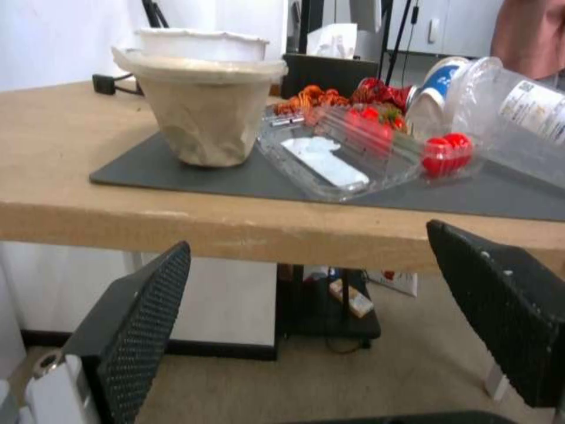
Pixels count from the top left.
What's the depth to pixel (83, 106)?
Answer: Pixel (83, 106) has a depth from the camera of 45.1 centimeters.
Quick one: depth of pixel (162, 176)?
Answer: Looking through the camera, pixel (162, 176) is about 22.6 centimeters away.
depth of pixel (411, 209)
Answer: Seen from the camera, pixel (411, 209) lies at a depth of 21.2 centimeters.
